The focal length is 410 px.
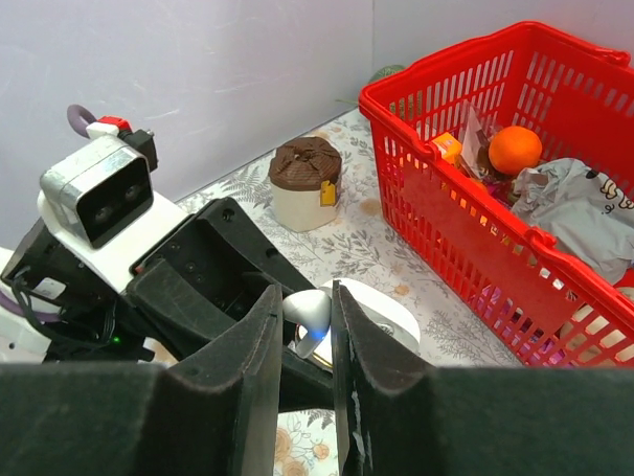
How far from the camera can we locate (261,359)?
8.2cm

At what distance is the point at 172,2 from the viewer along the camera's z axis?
611 mm

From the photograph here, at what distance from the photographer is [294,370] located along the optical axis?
7.40 inches

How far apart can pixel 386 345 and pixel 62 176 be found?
158mm

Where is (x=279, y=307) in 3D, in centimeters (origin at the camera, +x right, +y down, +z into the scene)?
(-1.1, 2.0, 12.0)

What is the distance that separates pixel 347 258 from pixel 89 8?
51.2 centimetres

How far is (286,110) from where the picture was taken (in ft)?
2.850

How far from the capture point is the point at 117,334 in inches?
11.90

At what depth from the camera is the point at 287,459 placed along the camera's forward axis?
1.599 ft

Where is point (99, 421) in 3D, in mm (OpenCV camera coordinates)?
(-17, 14, 31)

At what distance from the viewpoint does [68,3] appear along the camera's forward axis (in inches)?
21.20

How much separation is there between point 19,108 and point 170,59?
23.0 centimetres

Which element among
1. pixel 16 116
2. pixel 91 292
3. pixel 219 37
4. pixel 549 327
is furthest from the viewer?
pixel 219 37

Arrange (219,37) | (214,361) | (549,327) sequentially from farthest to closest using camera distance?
(219,37) > (549,327) > (214,361)

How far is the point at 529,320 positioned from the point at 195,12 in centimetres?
64.7

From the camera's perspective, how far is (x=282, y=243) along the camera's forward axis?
2.281 ft

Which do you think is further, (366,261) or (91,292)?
(366,261)

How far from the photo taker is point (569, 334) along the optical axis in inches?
16.02

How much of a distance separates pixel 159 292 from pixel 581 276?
0.327 m

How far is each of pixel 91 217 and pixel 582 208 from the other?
532mm

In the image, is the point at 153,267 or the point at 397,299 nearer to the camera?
the point at 153,267

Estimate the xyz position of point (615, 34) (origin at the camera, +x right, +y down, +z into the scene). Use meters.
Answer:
(0.389, -0.266, 0.537)

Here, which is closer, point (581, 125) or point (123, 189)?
point (123, 189)
